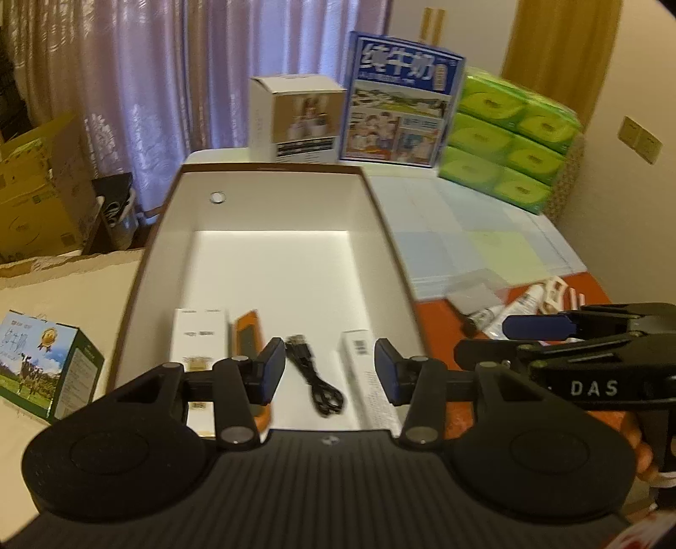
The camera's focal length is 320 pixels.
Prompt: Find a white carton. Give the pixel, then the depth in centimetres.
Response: column 196, row 334, 29.7 cm

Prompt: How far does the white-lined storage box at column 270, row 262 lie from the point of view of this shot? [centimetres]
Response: 42.9

